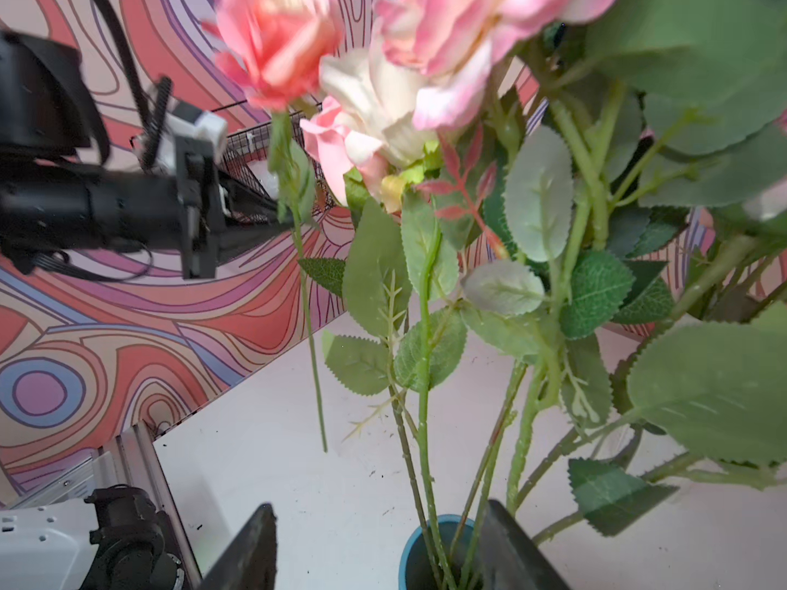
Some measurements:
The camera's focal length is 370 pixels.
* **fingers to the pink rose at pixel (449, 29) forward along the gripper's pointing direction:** 3.3 centimeters.
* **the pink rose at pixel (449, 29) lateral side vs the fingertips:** Right.
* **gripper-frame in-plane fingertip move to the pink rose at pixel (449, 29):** 1.5 centimeters to the right; 10.4 centimeters up.
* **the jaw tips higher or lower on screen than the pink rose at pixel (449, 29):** Lower.
